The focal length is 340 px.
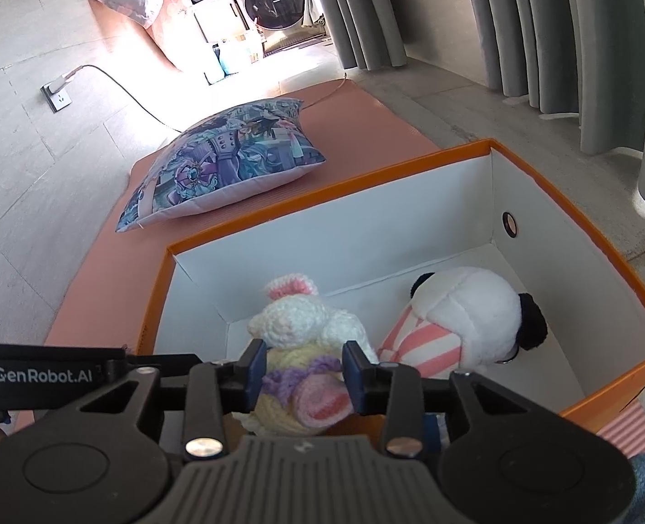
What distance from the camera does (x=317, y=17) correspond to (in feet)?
7.386

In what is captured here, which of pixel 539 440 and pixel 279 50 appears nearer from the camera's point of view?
pixel 539 440

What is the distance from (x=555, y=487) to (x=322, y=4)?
1.201 meters

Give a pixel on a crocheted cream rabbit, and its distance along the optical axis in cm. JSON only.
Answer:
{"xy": [302, 326], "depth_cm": 13.1}

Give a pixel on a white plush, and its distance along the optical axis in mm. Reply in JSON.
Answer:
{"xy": [471, 317], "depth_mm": 196}

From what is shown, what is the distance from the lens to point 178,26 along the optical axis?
127.0 cm

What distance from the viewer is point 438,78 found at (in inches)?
30.42

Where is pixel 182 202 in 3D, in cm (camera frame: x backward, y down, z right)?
(-48.6, -9.2, -21.3)

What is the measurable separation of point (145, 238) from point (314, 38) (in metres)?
2.629

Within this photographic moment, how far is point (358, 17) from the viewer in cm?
82.9

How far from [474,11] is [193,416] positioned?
78.7cm

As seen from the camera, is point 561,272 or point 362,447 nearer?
point 362,447

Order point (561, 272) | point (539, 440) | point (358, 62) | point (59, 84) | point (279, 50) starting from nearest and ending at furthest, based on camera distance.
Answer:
point (539, 440) < point (561, 272) < point (59, 84) < point (358, 62) < point (279, 50)

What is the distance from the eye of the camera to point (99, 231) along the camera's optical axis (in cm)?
71.6

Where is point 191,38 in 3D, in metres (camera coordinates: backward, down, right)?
(-1.487, -1.244, -0.702)

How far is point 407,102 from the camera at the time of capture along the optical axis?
2.254 feet

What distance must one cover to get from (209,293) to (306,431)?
22.1 centimetres

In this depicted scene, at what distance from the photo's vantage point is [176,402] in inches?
3.10

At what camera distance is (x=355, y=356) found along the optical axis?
11.2 centimetres
